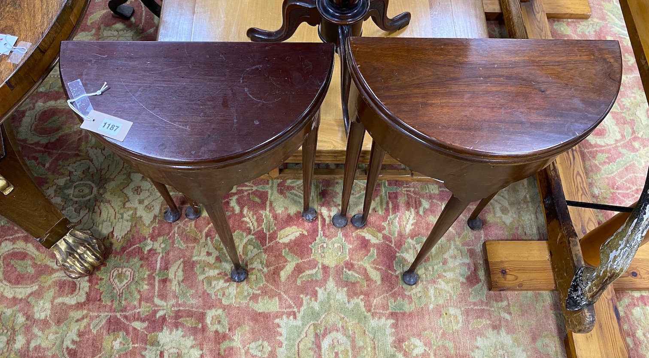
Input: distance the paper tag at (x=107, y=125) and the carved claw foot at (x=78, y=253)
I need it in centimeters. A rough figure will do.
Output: Roughly 79 centimeters
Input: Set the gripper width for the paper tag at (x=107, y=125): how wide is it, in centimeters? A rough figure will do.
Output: Roughly 4 centimeters
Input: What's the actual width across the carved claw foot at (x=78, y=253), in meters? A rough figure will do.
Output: Roughly 0.15 meters
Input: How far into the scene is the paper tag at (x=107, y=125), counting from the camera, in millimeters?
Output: Roughly 1059 millimeters
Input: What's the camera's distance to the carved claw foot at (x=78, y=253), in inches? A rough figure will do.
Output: Roughly 66 inches
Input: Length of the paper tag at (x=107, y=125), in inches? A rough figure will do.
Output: Roughly 4 inches
